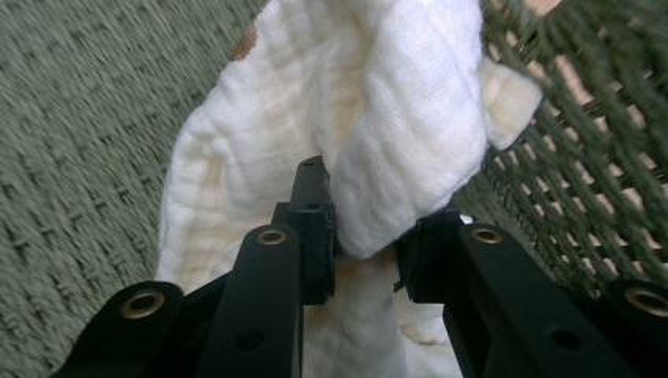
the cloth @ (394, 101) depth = 0.076 m
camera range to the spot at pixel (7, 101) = 0.143 m
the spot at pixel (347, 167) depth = 0.086 m
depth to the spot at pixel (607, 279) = 0.142 m
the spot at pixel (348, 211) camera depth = 0.088 m
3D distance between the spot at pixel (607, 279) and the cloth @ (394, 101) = 0.133 m
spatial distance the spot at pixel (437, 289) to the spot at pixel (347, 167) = 0.037 m
